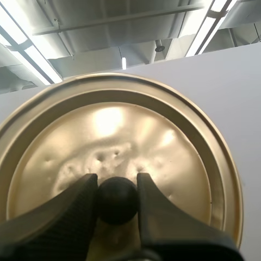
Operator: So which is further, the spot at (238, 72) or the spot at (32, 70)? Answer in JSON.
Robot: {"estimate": "spot at (32, 70)"}
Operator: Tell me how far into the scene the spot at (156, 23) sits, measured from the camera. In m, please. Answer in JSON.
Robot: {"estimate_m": 2.06}
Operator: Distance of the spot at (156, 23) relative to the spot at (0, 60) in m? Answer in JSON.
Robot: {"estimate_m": 1.99}
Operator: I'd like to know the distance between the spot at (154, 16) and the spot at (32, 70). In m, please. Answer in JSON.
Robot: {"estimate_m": 1.60}
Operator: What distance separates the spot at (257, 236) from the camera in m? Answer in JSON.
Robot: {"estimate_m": 0.29}
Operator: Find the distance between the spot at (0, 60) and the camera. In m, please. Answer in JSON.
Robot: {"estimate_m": 2.69}
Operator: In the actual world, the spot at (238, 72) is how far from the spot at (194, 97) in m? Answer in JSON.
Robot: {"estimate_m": 0.10}
